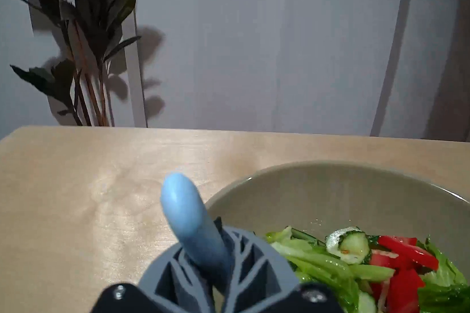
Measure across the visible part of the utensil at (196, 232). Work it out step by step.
Physical span ≈ 1.3 cm
Opposite edges: (181, 243), (213, 222)
Apparent span = sqrt((213 - 181)^2 + (243 - 222)^2) = 38 px
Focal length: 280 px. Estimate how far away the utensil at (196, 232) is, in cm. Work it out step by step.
Depth = focal length * physical span / apparent span = 280 * 1.3 / 38 = 9.6 cm
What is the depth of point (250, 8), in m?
1.343
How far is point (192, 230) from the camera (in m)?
0.091
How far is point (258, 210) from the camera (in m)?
0.206
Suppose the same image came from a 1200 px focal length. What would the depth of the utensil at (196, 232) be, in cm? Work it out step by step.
Depth = focal length * physical span / apparent span = 1200 * 1.3 / 38 = 41.1 cm
